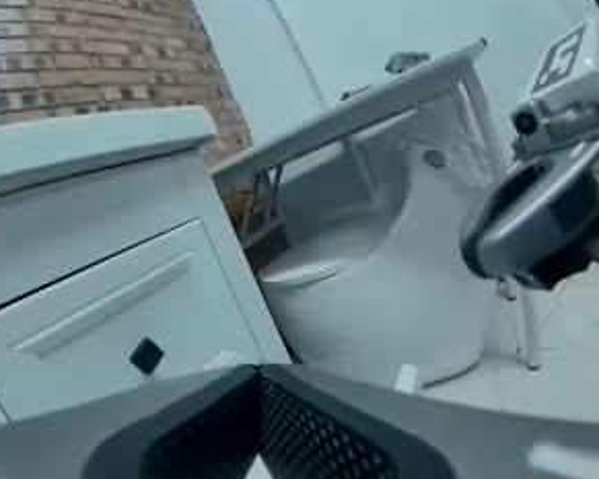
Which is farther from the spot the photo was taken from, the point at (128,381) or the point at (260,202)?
point at (260,202)
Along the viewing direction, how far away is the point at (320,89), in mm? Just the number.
1129
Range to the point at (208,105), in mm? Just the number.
1124
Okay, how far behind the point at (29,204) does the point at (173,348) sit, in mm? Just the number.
103
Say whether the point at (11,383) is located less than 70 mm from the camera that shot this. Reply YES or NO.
NO
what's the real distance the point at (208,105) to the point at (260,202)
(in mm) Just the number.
457
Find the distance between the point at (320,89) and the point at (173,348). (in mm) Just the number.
1097
